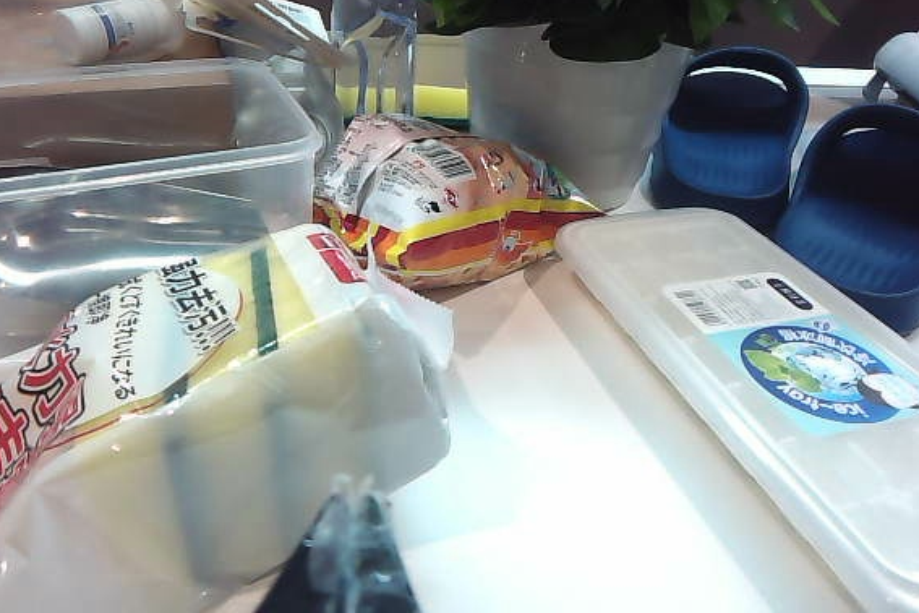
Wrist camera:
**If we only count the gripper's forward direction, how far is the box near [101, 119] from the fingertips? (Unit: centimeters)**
roughly 33.0 centimeters

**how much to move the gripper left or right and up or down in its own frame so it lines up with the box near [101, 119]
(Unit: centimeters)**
17.0 centimeters to the left / 3.6 centimeters down

